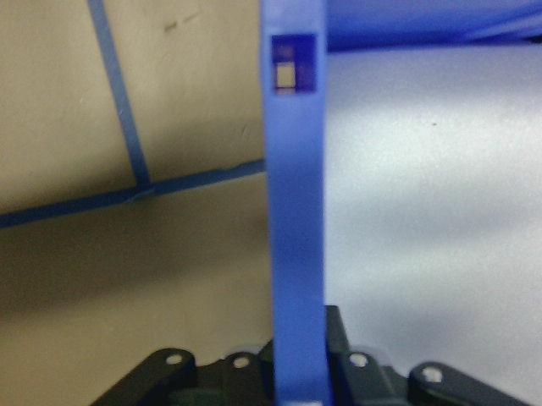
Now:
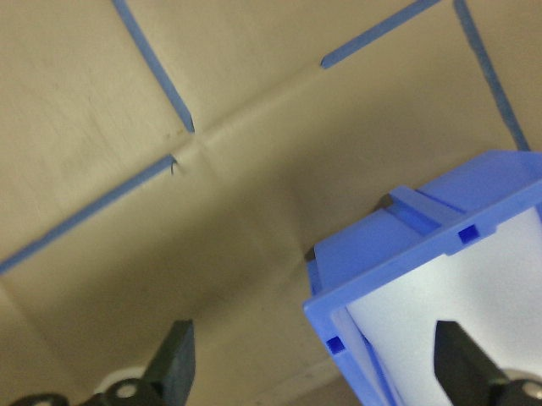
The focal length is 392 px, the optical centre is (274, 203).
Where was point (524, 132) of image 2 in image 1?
out of view
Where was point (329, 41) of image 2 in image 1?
out of view
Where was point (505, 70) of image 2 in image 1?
out of view
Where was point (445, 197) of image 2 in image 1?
out of view
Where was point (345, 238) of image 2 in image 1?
out of view
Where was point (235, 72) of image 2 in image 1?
out of view
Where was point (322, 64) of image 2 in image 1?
out of view
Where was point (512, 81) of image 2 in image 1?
out of view
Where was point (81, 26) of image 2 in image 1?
out of view
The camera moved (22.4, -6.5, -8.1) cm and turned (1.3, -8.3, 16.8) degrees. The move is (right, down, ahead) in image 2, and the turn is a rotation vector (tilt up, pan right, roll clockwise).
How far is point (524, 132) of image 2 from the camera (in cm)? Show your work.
In image 1: out of view, so can't triangulate
Depth by eye ~ 33.6 cm
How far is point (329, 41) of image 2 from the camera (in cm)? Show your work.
In image 1: out of view, so can't triangulate
Depth by eye ~ 32.6 cm
